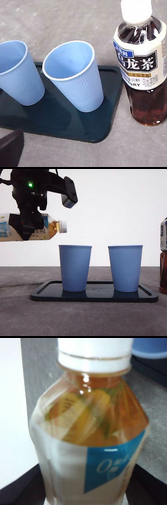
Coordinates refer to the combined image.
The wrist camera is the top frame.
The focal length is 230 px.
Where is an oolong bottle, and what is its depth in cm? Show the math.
Pixel: (143, 61)
Opposite edges: (118, 59), (165, 57)
Apparent size = sqrt((165 - 118)**2 + (59 - 57)**2) = 47 px
True size ~ 5.5 cm
Depth = focal length * true size / apparent size = 230 * 5.5 / 47 = 26.9 cm
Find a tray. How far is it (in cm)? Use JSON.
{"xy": [65, 124], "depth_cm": 40.1}
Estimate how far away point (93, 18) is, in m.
0.59
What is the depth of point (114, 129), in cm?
37.8
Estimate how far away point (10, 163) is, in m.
0.11
